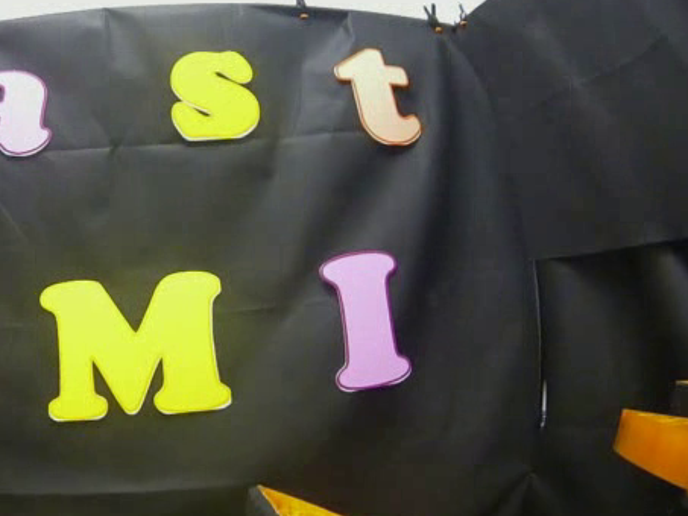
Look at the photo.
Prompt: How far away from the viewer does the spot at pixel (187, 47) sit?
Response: Approx. 94.6 centimetres.

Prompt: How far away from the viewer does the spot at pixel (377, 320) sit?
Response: Approx. 95.8 centimetres.

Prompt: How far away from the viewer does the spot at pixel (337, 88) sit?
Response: Approx. 106.9 centimetres.

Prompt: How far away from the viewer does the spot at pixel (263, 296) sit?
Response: Approx. 90.1 centimetres.

